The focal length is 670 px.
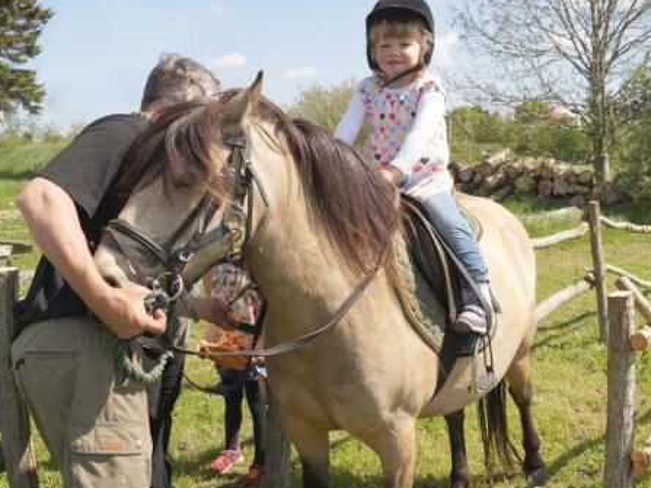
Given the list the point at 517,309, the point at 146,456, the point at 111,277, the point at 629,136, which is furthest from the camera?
the point at 629,136

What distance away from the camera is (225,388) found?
4.10 meters

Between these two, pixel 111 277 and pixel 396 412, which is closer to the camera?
pixel 111 277

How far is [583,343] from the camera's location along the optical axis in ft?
21.8

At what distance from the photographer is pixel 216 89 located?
2496mm

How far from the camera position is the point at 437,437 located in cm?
466

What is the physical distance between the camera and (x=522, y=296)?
11.7 ft

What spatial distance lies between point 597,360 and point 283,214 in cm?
491

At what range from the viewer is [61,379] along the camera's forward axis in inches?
82.6

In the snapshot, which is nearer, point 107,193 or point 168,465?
point 107,193

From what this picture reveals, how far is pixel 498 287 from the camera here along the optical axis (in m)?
3.32

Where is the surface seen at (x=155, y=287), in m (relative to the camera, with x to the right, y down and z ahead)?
(-0.46, 0.12, 1.81)

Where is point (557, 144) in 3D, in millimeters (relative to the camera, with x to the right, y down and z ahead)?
(7126, -3049, 20622)

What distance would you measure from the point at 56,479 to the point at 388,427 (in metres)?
2.53

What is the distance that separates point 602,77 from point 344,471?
15858 millimetres

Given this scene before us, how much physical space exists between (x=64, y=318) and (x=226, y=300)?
961 millimetres

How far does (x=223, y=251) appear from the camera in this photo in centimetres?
193

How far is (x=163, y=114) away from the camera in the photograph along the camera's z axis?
205 cm

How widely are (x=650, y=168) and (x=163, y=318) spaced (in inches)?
574

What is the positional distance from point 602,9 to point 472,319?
673 inches

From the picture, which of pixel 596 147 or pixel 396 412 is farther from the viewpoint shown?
pixel 596 147

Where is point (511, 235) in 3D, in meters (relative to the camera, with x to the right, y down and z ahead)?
(1.08, -0.05, 3.90)

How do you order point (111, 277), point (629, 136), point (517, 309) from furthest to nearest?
point (629, 136), point (517, 309), point (111, 277)
